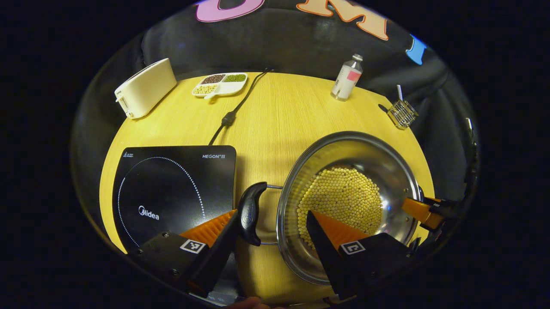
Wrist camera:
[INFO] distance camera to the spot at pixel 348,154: 21 cm
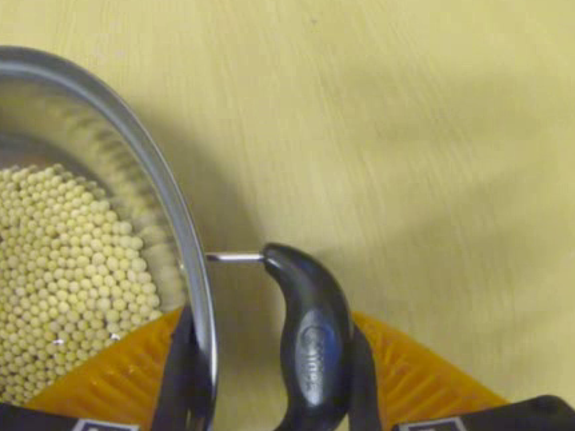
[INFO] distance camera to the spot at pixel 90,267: 20 cm
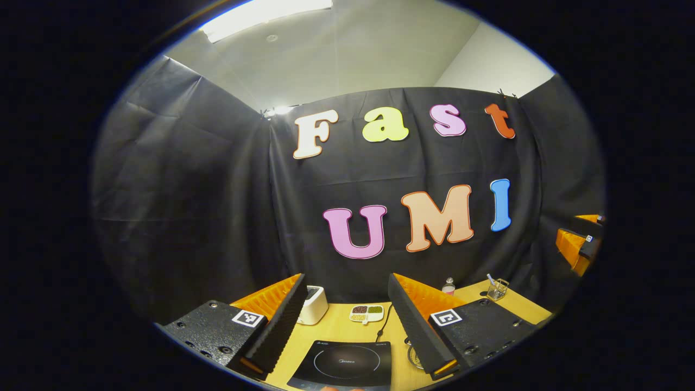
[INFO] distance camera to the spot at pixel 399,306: 11 cm
